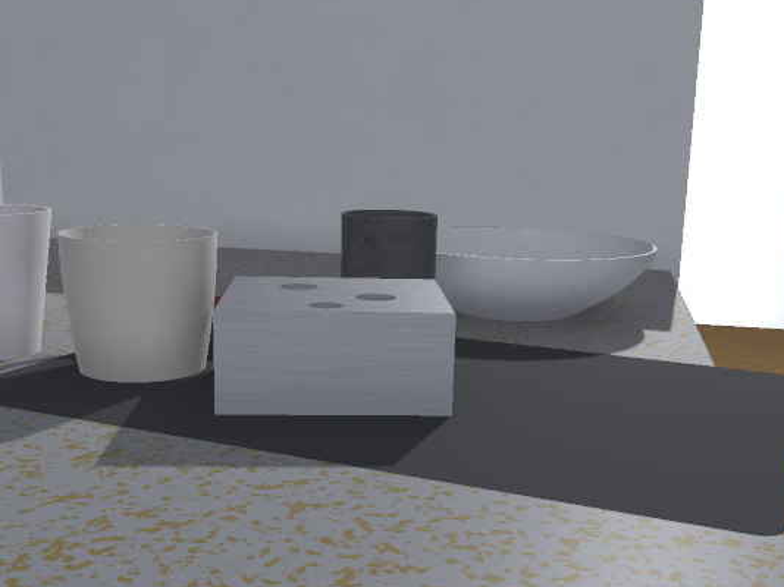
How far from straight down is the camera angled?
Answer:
80 degrees
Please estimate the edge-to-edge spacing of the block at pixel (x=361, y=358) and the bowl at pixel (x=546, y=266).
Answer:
11.1 centimetres
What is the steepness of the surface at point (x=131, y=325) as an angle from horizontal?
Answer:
83 degrees
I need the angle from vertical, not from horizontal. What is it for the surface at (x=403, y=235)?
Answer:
0 degrees
